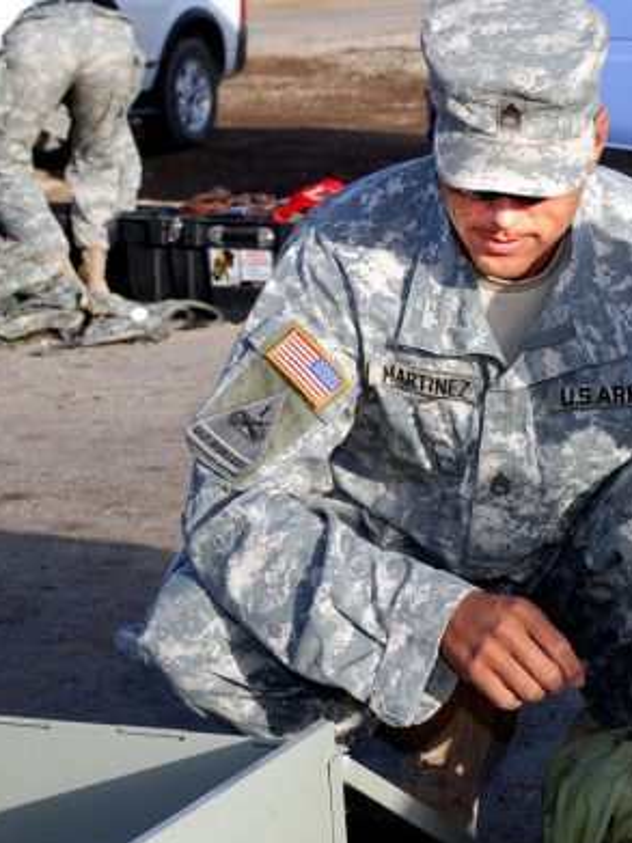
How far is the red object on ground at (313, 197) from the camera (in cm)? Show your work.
Opposite edges: (271, 219), (341, 179)
Actual size ~ 29.3 cm
Apparent size = sqrt((341 - 271)**2 + (219 - 179)**2) = 81 px
Focal length ~ 2110 px
Depth = focal length * actual size / apparent size = 2110 * 29.3 / 81 = 763.2 cm
